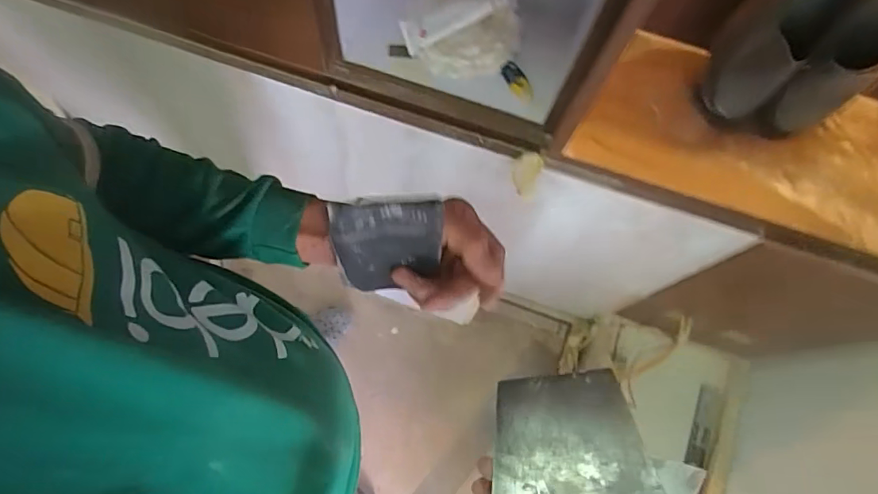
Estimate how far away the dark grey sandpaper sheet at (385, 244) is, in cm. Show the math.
Edge pixels: (330, 243), (442, 243)
True size ≈ 7.8 cm
Size in pixels = 442 − 330 = 112 px
Focal length ≈ 510 px
Depth = focal length × true size / size in pixels = 510 × 7.8 / 112 = 35.5 cm
